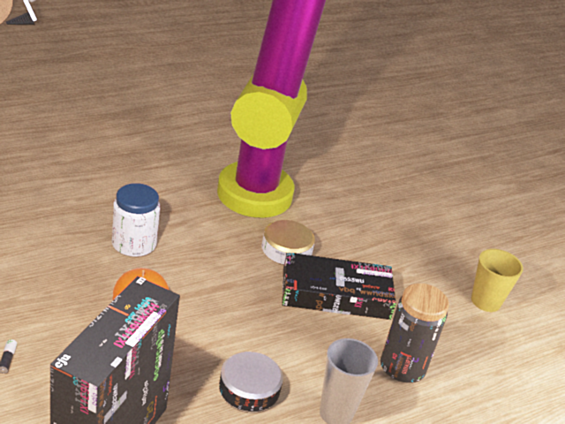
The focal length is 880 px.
When the jar at (414, 332) and the can at (286, 239) are compared by camera distance, the farther is the can.
From the viewpoint of this photo, the box at (338, 286) is 1.37 m away.
Seen from the camera, pixel (350, 364) lies at a depth of 1.19 m.
In this image, the depth of pixel (237, 204) is roughly 1.52 m.
The depth of pixel (301, 299) is 1.36 m.
